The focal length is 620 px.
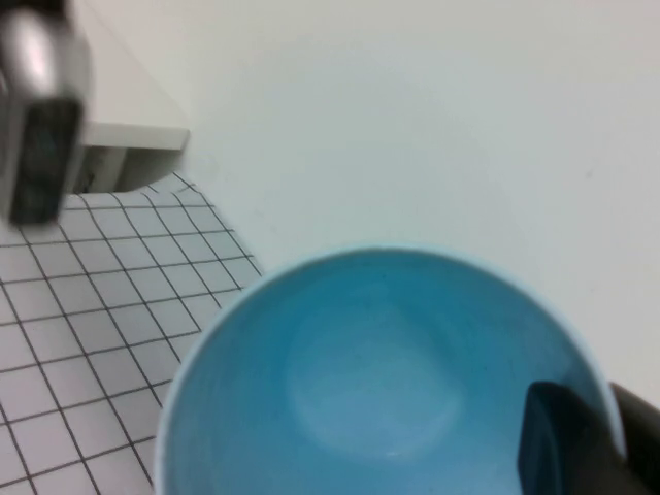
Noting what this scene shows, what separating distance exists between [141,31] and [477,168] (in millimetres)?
519

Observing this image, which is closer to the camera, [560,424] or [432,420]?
[560,424]

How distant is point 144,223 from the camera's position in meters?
0.680

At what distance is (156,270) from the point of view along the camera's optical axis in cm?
63.3

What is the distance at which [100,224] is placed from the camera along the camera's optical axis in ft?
2.125

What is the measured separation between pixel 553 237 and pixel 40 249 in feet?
1.482

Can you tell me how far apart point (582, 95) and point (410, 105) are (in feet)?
0.489

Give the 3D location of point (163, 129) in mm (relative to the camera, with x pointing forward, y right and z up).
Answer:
(750, -190, 151)

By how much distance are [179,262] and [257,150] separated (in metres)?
0.152

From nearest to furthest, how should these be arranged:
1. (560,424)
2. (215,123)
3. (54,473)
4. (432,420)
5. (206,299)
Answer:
(560,424), (432,420), (54,473), (206,299), (215,123)

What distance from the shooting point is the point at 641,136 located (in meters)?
0.420

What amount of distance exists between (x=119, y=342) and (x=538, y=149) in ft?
1.253

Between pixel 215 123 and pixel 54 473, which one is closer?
pixel 54 473

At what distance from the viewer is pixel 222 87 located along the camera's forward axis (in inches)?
28.35

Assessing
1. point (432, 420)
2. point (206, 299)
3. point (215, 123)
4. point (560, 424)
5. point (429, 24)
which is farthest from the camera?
point (215, 123)

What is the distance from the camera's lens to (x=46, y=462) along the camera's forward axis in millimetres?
442

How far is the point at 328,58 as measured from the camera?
60.4cm

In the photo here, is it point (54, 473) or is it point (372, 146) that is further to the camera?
point (372, 146)

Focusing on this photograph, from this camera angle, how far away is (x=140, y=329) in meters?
0.568

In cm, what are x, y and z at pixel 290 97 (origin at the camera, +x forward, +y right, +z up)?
(64.7, -3.3, 16.4)

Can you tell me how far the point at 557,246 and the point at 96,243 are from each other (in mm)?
430

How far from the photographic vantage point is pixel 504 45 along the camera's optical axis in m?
0.481

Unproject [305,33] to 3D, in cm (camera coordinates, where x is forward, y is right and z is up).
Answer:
(62.0, -1.6, 22.0)
